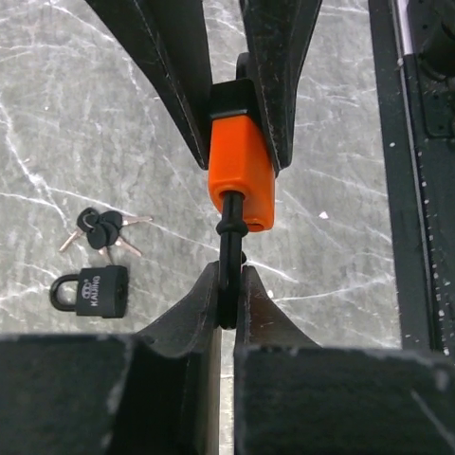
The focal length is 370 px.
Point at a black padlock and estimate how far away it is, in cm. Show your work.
Position in the image: (102, 291)
Endpoints: (89, 268), (89, 316)
Span in the image = 316 − 268 = 48 px
Real span ≈ 5.1 cm
Distance = focal length × real span ÷ span in the image = 370 × 5.1 ÷ 48 = 39.3 cm
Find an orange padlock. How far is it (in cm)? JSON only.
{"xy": [242, 168], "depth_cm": 11.9}
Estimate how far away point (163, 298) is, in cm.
41.3
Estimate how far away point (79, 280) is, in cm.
40.3
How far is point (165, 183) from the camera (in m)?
0.449
